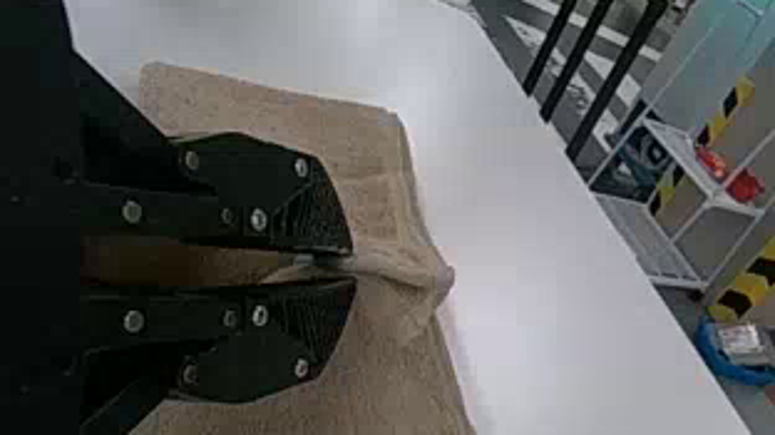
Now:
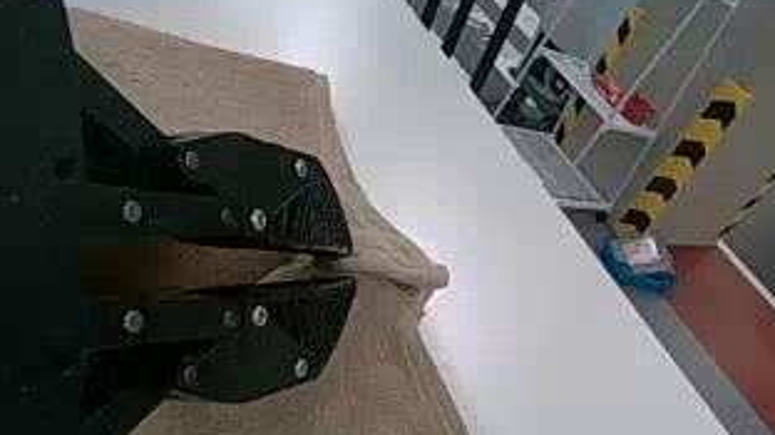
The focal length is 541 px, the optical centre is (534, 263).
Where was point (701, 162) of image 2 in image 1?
out of view
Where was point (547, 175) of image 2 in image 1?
[641, 249]
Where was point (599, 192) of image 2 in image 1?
[696, 270]
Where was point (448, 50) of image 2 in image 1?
[546, 116]
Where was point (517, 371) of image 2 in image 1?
out of view
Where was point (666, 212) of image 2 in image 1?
[770, 296]
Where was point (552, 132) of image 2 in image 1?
[647, 202]
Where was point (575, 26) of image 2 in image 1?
[678, 96]
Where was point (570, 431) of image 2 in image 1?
out of view
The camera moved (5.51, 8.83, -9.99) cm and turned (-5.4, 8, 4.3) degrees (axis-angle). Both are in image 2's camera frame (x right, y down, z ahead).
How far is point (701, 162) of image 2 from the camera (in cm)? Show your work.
Same point in image 1: out of view, so can't triangulate
Depth by eye ≈ 227.4 cm
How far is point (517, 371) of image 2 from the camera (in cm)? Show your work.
Same point in image 1: out of view, so can't triangulate
Depth by eye ≈ 36.0 cm
